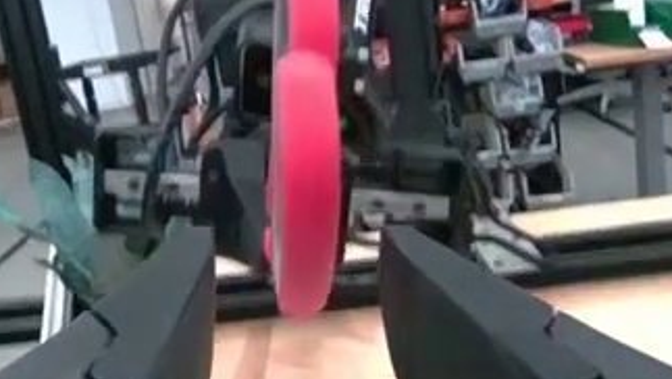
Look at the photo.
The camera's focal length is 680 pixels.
<question>Determine whether pixel (290, 267) or pixel (388, 334) is closer to the camera.</question>
<answer>pixel (388, 334)</answer>
<question>What's the spatial distance between pixel (481, 282) and pixel (290, 267)?</question>
<answer>approximately 4.5 cm</answer>
<question>Taking depth into account, what's the distance between pixel (65, 5) and pixel (105, 42)?</question>
<answer>approximately 40.6 cm</answer>
<question>What distance separates pixel (481, 282) from the camera?</question>
<answer>approximately 8.7 cm</answer>
<question>Along the viewing direction, how far away is pixel (98, 59)?</question>
<answer>approximately 459.5 cm</answer>
